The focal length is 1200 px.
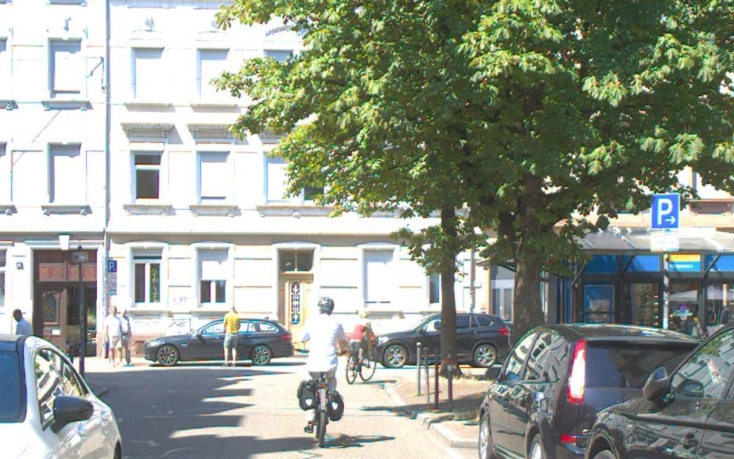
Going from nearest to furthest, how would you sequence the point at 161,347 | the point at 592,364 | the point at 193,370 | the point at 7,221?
the point at 592,364
the point at 193,370
the point at 161,347
the point at 7,221

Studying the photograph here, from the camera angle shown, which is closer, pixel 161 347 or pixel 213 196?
pixel 161 347

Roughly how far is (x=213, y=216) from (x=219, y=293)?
6.00 meters

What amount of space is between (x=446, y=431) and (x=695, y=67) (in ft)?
18.4

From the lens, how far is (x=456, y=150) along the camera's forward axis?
1796 cm

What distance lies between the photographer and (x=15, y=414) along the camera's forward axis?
6022 millimetres

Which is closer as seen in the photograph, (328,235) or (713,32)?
(713,32)

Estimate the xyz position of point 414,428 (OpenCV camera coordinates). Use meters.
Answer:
(0.72, 2.85, 17.92)

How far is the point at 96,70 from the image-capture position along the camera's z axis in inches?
1712

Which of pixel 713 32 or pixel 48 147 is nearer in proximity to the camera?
pixel 713 32

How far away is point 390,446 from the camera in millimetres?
15282

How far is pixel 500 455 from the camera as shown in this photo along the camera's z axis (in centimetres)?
1303

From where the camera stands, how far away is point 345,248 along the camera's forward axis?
43.7 meters

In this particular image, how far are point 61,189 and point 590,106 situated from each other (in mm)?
29993

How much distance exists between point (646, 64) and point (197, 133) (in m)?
30.1

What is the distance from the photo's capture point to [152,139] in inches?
1711

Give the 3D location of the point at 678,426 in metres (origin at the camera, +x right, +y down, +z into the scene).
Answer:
(1.82, 1.09, 6.93)

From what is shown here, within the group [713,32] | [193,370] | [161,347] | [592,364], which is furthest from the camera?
[161,347]

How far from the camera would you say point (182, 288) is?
4318cm

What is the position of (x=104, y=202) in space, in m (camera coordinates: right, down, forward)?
(-9.43, -0.90, 43.19)

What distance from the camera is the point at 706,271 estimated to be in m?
24.9

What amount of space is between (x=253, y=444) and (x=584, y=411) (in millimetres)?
6097

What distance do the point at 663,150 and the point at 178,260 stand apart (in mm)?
28782
